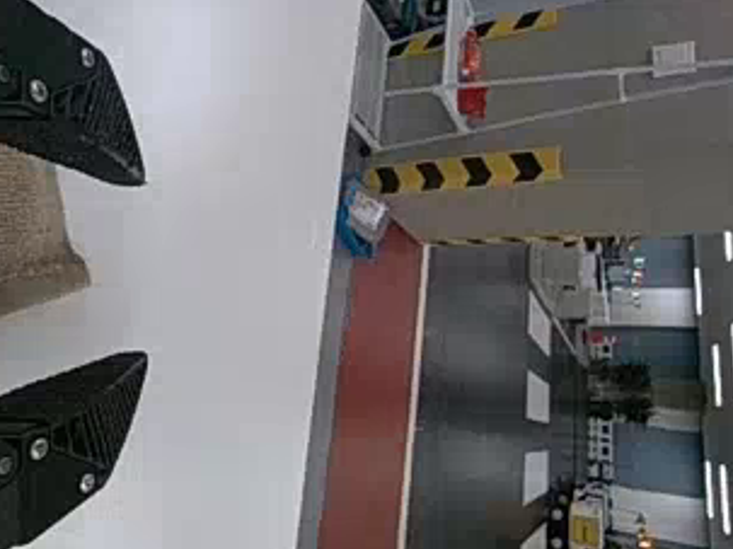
**Question:** Report the depth value at the surface at (x=359, y=90).
Options: 1.20m | 2.12m
**Answer:** 2.12m

**Question:** Distance of the surface at (x=465, y=506) from the lens?
Options: 3.81m | 5.64m
**Answer:** 3.81m

**Question:** Please compare the surface at (x=632, y=313) and the surface at (x=540, y=122) and say which is nearer to the camera.
Options: the surface at (x=540, y=122) | the surface at (x=632, y=313)
**Answer:** the surface at (x=540, y=122)

**Question:** Would the surface at (x=446, y=417) be farther from the viewpoint than the surface at (x=664, y=252)?
Options: No | Yes
**Answer:** No

**Question:** I want to know how far the surface at (x=163, y=438) is from the camera.
Options: 0.47m | 0.26m
**Answer:** 0.26m

**Question:** Please give distance of the surface at (x=632, y=313) from the surface at (x=163, y=438).
Options: 15.18m | 7.97m | 4.18m
**Answer:** 15.18m

**Question:** Please give distance of the surface at (x=465, y=506) from the surface at (x=359, y=90).
Options: 1.93m | 3.03m
**Answer:** 3.03m

